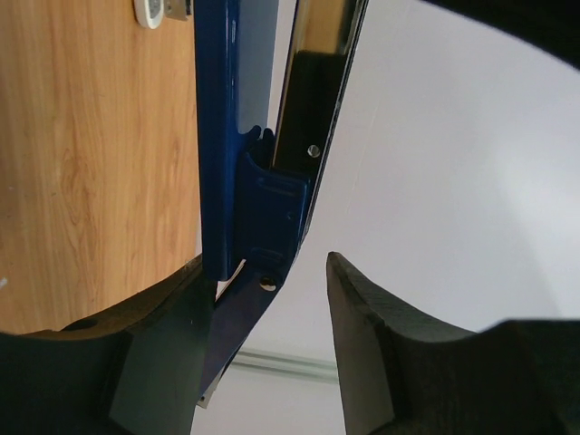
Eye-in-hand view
Of the two, point (275, 70) and point (144, 333), the farther is point (275, 70).
Seen from the camera, point (531, 263) lies at a depth of 585 mm.
From the viewpoint of this photo, point (240, 335) is 132 mm away.
Point (212, 132) has a depth from the camera of 89 mm.
The range from the camera to point (424, 282) is 616 mm.
Point (324, 125) has a depth from the camera of 93 mm.
The distance separating point (531, 263) and point (212, 132) is roughly 663 mm.
